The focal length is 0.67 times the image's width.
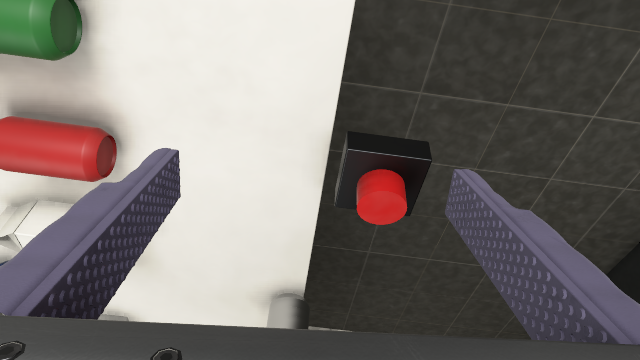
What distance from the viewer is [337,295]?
93.51 inches

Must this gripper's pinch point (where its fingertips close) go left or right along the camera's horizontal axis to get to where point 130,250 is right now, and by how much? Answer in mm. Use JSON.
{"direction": "left", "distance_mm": 63}

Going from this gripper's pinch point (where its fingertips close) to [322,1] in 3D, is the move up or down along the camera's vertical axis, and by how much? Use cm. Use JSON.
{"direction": "up", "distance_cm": 15.4}

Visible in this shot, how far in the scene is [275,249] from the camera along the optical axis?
62.2cm

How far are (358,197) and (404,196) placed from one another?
0.047 meters

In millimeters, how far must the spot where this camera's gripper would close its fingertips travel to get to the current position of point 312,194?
331

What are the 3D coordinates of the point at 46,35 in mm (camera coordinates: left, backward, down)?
(220, -348, -116)

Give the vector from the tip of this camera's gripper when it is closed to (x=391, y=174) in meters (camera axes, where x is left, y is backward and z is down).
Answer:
(-0.076, -0.245, -0.007)

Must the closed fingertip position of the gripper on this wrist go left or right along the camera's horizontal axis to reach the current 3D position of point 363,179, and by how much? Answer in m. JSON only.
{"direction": "right", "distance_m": 0.048}

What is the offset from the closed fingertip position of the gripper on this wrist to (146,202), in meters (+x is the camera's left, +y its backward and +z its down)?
(0.062, 0.049, 0.007)

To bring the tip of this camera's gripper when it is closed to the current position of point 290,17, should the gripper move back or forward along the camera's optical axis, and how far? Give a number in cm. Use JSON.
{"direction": "forward", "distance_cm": 17.6}

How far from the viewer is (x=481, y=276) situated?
2169 mm

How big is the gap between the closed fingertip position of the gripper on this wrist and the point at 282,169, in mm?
308

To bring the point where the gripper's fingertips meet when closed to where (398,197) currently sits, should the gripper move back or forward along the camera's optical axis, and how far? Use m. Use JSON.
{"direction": "forward", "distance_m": 0.231}

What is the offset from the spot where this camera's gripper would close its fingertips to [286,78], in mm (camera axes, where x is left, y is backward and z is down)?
(31, -219, -101)

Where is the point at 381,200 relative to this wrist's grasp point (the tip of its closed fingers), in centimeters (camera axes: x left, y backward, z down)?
(-6.4, -23.5, 2.0)

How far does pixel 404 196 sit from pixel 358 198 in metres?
0.047

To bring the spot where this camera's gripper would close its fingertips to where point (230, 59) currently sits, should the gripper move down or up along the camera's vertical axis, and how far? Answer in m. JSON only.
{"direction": "up", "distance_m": 0.117}

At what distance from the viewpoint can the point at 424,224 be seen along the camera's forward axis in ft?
6.312

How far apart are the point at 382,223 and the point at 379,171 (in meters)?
0.058
